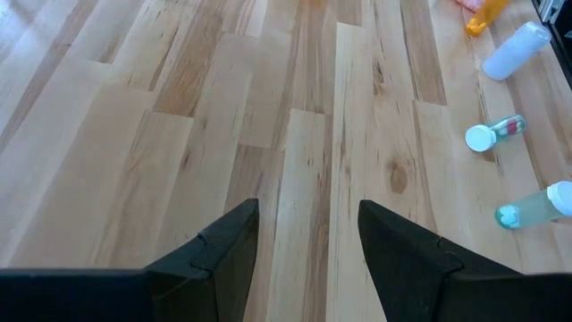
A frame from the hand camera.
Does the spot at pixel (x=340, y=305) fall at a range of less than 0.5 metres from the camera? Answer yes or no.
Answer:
Yes
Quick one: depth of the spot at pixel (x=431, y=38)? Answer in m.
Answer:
0.38 metres
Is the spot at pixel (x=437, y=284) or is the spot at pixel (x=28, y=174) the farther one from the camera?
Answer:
The spot at pixel (x=28, y=174)
